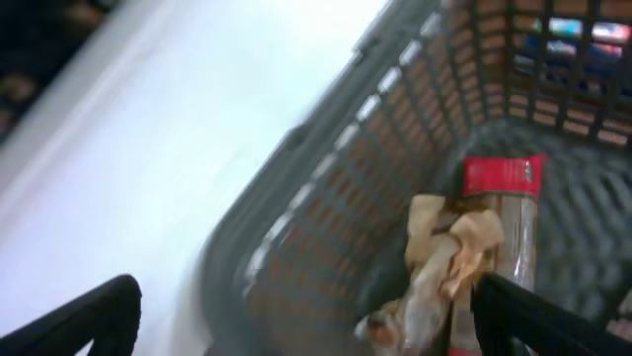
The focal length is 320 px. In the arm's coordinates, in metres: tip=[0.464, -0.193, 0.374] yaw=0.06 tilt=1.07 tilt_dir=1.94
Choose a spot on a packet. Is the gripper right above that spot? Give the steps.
Packet: at (504, 179)
Spot straight below the gripper: (460, 347)
Offset right in the picture: about 0.087 m
Offset up in the picture: about 0.177 m
Picture right, in the arm's axes = (cos(yaw), sin(yaw)) = (cos(0.06), sin(0.06)) = (0.998, 0.060)
Picture up, in the arm's axes = (-sin(yaw), cos(yaw)) = (-0.060, 0.998)
Move = offset right * picture right + offset up * picture up = 0.087 * (0.998, 0.060) + 0.177 * (-0.060, 0.998) = (0.076, 0.182) m
Goal = tip + move = (0.464, -0.193) + (0.076, 0.182) = (0.540, -0.011) m
Distance to move = sqrt(0.076^2 + 0.182^2) = 0.197 m
Lined up (within 0.02 m)? 0.197 >= 0.02, so no
